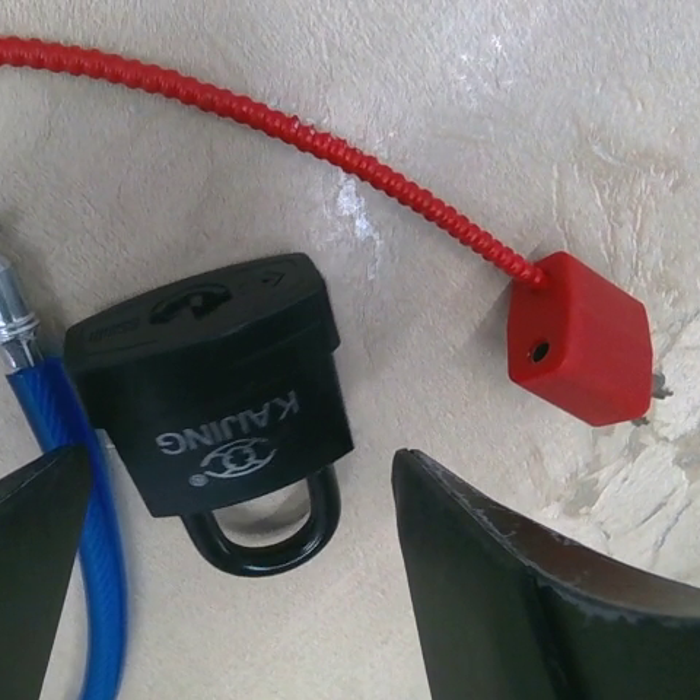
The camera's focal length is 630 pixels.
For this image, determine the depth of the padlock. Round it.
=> The camera is 13 centimetres from the padlock.
